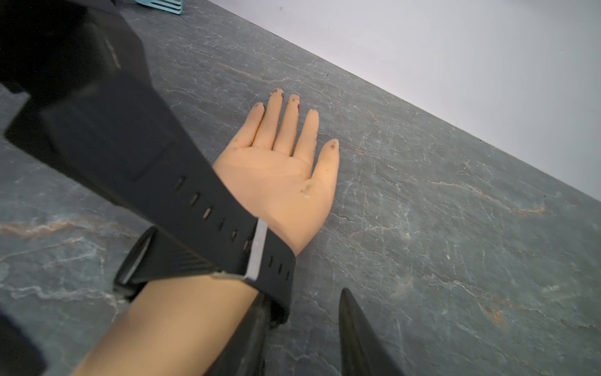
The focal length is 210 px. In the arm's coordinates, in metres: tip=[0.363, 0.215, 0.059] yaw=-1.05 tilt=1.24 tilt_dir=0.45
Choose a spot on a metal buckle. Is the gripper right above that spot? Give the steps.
Metal buckle: pixel (253, 268)
Going straight down, the gripper lands at: (287, 327)
Gap right in the image ~ -0.024 m
Gap up in the image ~ 0.007 m
Image right, in the arm's axes = (cos(yaw), sin(yaw)) = (cos(-1.05), sin(-1.05)) = (0.498, -0.867)
Image up, in the arm's axes = (-sin(yaw), cos(yaw)) = (0.867, 0.498)
Move = gap right * image right + gap up * image up = -0.024 * (0.498, -0.867) + 0.007 * (0.867, 0.498) = (-0.006, 0.024) m
Goal = tip + move = (0.363, 0.215) + (-0.006, 0.024) = (0.357, 0.239) m
Distance to move = sqrt((-0.006)**2 + 0.024**2) = 0.025 m
Lined up (within 0.02 m)? 0.025 >= 0.02, so no
